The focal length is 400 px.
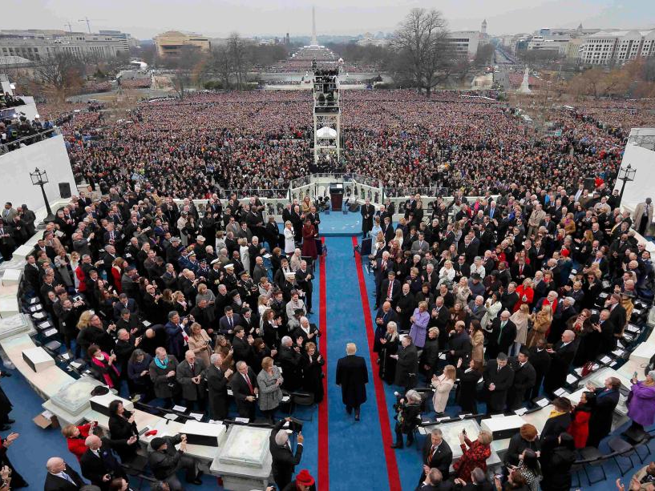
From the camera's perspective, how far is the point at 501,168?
22.0 m

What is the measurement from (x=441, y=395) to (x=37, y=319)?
8.05 meters

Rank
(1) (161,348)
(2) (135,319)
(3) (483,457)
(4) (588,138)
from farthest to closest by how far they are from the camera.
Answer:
(4) (588,138), (2) (135,319), (1) (161,348), (3) (483,457)

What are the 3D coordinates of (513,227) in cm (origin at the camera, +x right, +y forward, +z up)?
(485, 1030, 46)

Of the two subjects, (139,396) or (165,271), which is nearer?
(139,396)

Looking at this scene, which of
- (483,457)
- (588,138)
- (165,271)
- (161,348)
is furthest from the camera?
(588,138)

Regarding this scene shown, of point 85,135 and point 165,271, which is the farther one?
point 85,135

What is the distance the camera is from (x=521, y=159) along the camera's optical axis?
79.5 ft

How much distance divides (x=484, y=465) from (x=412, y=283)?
3.99 meters

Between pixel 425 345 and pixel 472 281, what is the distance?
1986 mm

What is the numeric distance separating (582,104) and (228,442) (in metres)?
62.3

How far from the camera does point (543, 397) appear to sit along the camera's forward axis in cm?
680

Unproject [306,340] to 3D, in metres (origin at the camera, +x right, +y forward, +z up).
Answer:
(-0.35, 6.89, -1.63)

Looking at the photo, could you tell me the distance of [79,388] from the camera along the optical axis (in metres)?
6.29

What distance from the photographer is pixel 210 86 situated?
74.2m

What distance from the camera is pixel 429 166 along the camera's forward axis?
2349cm

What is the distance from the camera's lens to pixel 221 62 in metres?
73.5

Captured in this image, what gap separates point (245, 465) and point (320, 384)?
1.90 metres

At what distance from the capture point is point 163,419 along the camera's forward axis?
5.86 meters

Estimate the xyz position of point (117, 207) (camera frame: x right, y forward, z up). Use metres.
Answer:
(-5.82, 11.39, 1.07)

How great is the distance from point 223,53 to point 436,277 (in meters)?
78.7

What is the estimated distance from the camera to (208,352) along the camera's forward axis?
660 centimetres

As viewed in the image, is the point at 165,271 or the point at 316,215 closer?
the point at 165,271
